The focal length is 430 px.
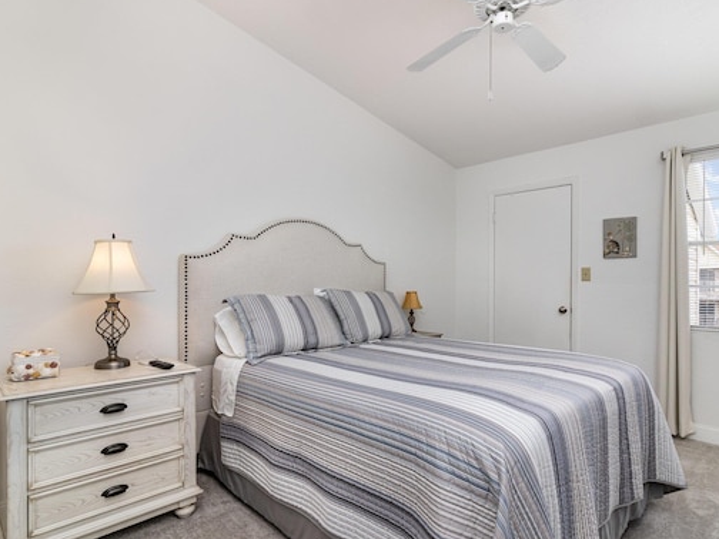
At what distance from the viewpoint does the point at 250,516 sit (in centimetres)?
212

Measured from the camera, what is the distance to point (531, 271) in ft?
13.3

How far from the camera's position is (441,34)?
2.72 metres

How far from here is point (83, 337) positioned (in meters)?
2.42

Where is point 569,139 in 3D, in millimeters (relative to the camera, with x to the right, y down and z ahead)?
(1849, -1139, 3708)

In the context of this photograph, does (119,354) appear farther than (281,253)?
No

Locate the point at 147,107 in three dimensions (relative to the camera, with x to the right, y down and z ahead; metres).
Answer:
(-1.26, -0.96, 2.68)

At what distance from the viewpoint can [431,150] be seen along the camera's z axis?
4431 mm

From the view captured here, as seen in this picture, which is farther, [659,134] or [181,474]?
[659,134]

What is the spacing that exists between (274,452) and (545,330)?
290cm

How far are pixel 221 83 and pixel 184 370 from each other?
1939 millimetres

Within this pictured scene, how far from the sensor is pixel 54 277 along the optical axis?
234 cm

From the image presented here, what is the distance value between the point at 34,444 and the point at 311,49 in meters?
2.86

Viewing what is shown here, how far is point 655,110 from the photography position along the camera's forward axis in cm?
311

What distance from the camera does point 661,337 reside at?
10.4 ft

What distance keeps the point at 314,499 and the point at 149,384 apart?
965mm

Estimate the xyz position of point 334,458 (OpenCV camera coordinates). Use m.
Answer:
(-0.09, 0.74, 1.67)

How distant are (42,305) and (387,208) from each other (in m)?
2.70

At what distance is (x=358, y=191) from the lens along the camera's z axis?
382 cm

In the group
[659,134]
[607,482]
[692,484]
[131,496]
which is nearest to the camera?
[607,482]

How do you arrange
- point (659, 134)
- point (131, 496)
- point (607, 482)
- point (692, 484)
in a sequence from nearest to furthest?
point (607, 482) < point (131, 496) < point (692, 484) < point (659, 134)

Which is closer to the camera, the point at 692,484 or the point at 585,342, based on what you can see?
the point at 692,484

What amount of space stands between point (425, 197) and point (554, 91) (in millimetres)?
1604
